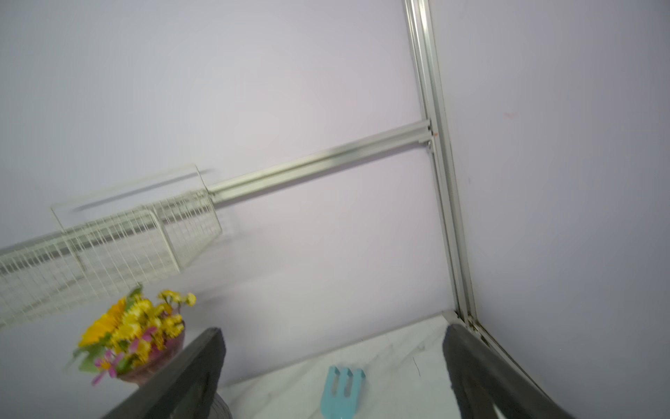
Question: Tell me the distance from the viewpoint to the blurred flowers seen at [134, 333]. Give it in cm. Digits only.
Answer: 31.7

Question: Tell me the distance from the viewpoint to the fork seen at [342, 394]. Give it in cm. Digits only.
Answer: 39.9

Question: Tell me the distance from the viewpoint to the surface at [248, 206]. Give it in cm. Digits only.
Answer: 46.7

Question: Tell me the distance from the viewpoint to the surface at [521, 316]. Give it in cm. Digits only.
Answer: 38.1

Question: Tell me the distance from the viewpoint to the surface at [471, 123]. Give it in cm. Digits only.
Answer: 37.9

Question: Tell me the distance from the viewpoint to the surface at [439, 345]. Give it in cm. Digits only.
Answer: 46.6

